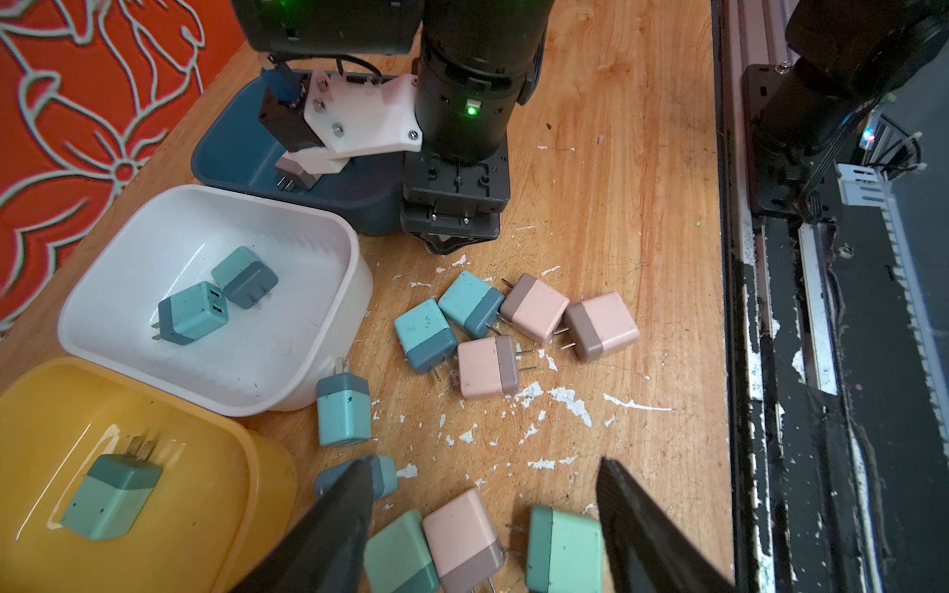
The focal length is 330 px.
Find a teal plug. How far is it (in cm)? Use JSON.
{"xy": [344, 416], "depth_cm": 24.1}
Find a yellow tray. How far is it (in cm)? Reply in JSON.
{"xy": [209, 526], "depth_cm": 25.6}
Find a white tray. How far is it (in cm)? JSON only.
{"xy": [255, 367], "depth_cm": 30.6}
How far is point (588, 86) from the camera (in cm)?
41.2
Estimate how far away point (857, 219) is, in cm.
29.8
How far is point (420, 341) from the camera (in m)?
0.27
